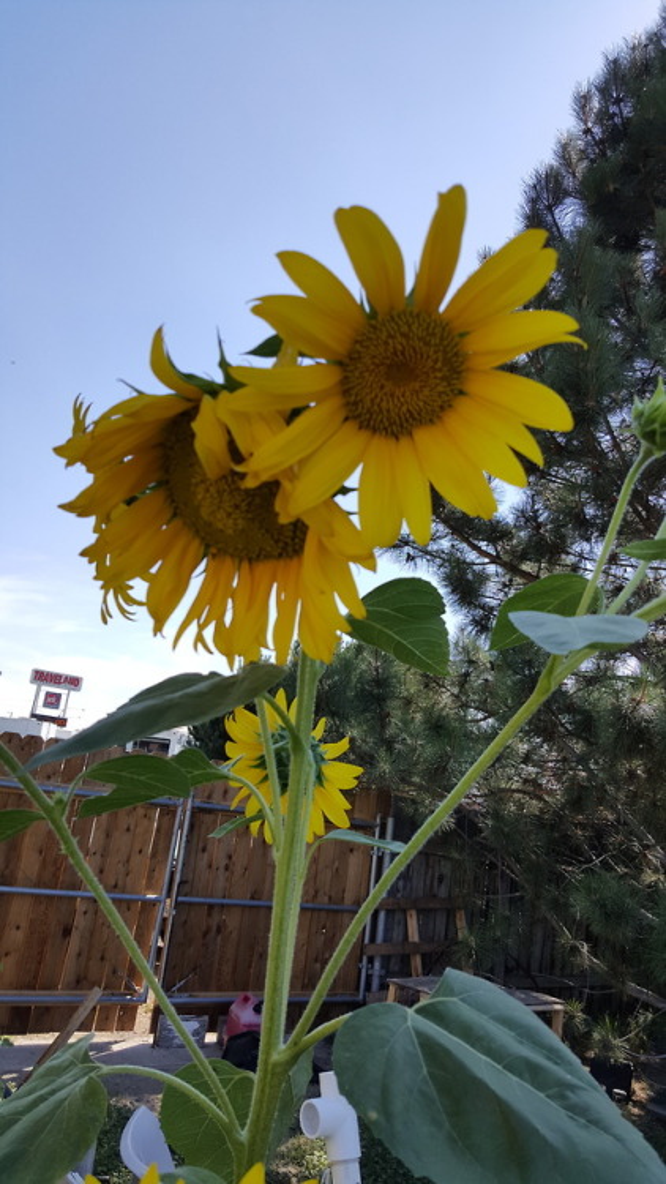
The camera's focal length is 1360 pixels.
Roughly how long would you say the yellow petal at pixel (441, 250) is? ~0.057 meters
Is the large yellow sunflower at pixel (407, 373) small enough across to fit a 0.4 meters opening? yes
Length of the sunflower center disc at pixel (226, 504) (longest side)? ~0.079 meters
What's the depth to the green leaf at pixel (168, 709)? ~0.604 meters
